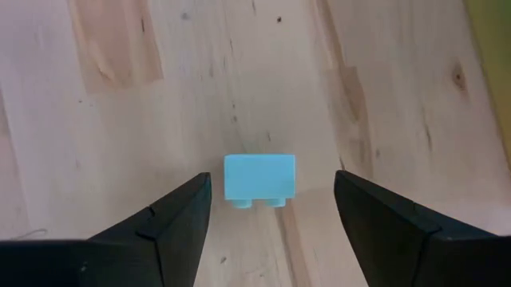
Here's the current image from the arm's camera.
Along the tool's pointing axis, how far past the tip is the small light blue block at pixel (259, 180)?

To be level with the small light blue block at pixel (259, 180), the gripper must still advance 0.006 m.

